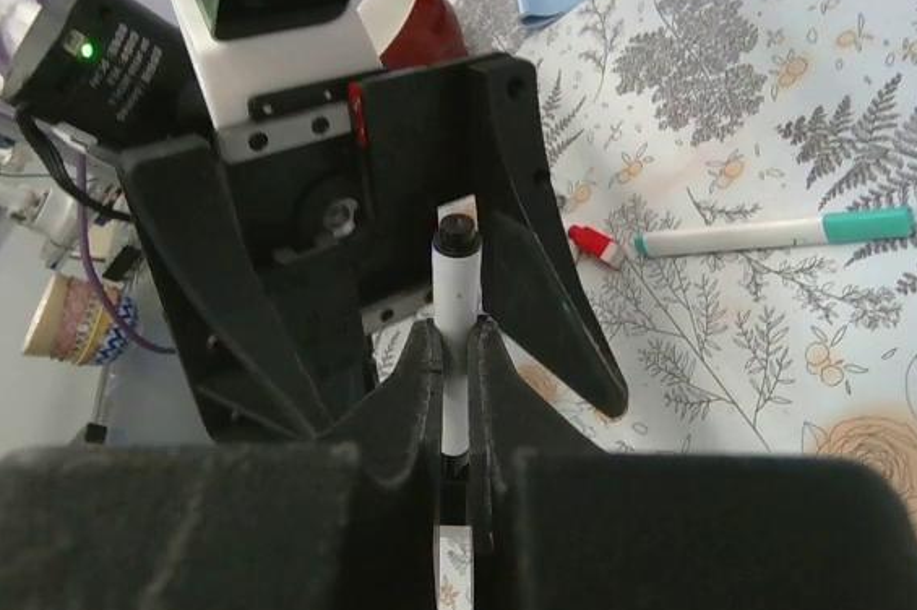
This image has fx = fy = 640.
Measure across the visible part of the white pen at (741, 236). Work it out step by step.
Real size: about 12.2 cm
Edges: (635, 246), (915, 221)
Size in the image = sqrt((915 - 635)^2 + (246 - 221)^2) = 281 px
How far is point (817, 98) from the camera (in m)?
0.303
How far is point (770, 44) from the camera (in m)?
0.335
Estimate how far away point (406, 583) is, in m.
0.060
